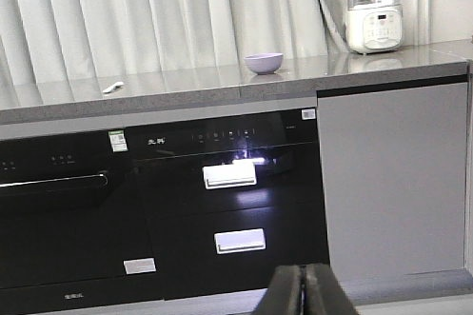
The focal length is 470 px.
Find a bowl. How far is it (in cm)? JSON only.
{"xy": [264, 62], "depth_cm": 151.9}
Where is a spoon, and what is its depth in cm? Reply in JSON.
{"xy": [112, 87], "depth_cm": 155.8}
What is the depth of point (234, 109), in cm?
142.6
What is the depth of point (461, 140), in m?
1.481
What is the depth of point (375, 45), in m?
1.771
